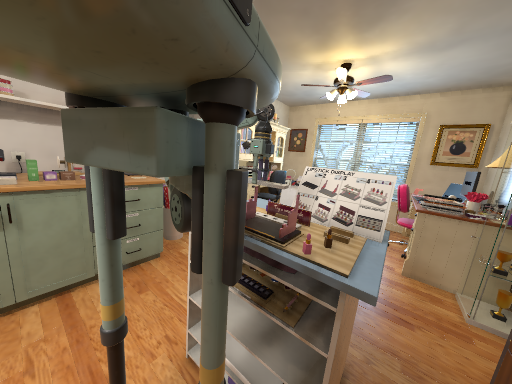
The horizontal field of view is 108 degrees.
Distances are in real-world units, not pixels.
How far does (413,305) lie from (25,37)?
2.429 m

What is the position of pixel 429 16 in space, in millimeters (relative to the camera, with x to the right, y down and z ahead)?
(1461, -1478, 1579)

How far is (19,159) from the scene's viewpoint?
4.963 feet

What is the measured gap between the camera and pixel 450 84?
2.736m

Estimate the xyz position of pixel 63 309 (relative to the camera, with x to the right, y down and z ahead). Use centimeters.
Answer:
(-133.2, 81.3, 129.8)

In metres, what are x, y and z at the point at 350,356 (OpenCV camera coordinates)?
(0.582, 1.014, 1.155)

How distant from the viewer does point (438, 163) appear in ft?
10.197

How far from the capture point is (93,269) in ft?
4.960

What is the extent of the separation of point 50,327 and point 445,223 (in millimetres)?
3260

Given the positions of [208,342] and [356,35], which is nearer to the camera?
[208,342]

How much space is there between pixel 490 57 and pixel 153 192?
3830mm

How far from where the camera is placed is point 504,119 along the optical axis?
105.17 inches

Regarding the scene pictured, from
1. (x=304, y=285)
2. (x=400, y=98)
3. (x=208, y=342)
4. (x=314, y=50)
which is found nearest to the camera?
(x=208, y=342)

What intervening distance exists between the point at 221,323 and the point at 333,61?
3014 mm

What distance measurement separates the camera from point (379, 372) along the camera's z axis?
3.542 ft

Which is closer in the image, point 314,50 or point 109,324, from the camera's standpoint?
point 109,324

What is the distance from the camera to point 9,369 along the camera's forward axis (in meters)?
0.939

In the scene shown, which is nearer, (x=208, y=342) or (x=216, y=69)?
(x=216, y=69)

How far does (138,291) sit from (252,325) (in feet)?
3.841

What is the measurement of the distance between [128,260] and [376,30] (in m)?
3.178

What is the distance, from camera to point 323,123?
4.178 m

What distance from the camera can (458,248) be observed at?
1.806 meters

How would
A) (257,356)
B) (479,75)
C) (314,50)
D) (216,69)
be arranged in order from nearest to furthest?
(216,69) < (257,356) < (314,50) < (479,75)
